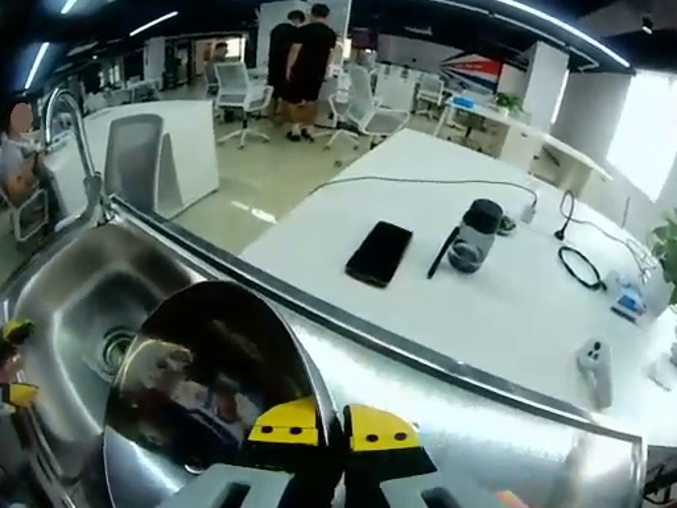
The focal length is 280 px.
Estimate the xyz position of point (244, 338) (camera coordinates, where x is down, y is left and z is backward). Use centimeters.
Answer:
(5.1, 5.7, -15.8)

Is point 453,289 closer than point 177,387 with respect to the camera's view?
No

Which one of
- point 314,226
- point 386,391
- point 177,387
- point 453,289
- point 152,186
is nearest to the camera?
point 177,387

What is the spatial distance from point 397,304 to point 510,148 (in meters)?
3.201

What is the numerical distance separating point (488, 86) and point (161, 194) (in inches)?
203.42

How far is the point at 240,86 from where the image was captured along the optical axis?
2359mm

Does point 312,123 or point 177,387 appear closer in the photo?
point 177,387

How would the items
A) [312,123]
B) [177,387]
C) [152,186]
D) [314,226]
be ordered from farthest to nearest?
[312,123], [152,186], [314,226], [177,387]

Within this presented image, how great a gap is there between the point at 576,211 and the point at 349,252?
1008 mm

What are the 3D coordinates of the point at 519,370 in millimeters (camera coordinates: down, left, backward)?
(170, -269, -325)

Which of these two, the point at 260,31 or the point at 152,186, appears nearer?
the point at 152,186

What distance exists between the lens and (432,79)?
3.809 meters

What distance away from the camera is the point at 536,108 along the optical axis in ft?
10.681

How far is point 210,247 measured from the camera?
39.1cm

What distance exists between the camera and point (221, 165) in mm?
2412

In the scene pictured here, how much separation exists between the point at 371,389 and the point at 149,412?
21.1 cm

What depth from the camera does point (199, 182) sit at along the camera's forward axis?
1.852 m

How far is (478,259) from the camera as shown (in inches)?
18.07

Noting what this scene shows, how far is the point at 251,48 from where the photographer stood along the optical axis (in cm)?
388.4

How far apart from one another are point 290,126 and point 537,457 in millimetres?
3349

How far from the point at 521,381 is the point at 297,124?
319.2cm

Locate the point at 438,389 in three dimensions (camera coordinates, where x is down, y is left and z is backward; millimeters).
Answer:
(147, -109, -264)

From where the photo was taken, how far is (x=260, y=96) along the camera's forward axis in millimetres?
2547
